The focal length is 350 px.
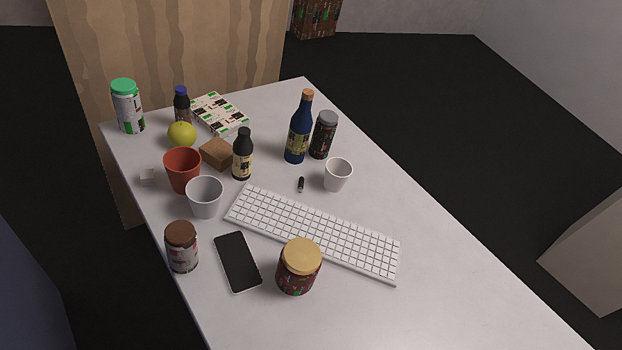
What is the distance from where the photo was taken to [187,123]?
94.0cm

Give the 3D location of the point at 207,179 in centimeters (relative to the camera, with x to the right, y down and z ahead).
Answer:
(-24.5, 1.1, 82.2)

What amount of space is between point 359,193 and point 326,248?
0.225m

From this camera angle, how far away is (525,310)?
32.82 inches

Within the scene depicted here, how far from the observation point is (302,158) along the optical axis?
100.7 centimetres

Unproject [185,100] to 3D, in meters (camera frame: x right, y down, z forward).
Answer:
(-0.340, -0.202, 0.944)

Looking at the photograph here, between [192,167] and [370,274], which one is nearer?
[370,274]

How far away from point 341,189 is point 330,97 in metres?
1.765

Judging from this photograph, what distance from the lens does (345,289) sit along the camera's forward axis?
780 mm

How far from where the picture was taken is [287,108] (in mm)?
1180

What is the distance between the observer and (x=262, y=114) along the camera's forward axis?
113.3cm

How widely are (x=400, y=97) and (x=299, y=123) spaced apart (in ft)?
6.948

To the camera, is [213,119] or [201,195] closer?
[201,195]

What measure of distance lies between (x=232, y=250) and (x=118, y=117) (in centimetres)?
48.4

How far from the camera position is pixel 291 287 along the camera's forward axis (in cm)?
71.1

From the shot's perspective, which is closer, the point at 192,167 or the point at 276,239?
the point at 276,239

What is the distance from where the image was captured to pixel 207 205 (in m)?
0.776

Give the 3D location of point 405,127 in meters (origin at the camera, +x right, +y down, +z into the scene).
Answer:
(0.697, -0.350, 2.559)

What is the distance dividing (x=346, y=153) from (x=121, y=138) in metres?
0.643

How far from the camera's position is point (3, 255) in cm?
87.2

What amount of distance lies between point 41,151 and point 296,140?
158.7cm
